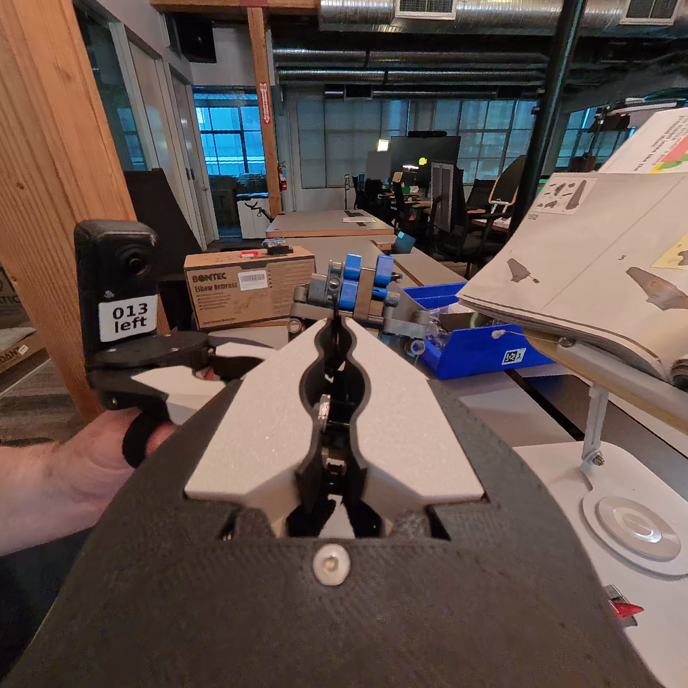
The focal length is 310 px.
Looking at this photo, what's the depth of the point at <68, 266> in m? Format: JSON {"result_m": 0.540}
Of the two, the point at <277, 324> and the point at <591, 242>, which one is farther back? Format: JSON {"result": "point at <277, 324>"}
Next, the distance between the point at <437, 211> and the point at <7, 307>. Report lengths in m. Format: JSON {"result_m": 2.952}
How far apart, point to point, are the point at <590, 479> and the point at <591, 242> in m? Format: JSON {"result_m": 0.261}
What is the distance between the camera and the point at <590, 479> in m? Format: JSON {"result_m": 0.360}
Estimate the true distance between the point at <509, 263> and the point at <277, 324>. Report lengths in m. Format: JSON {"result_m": 0.508}
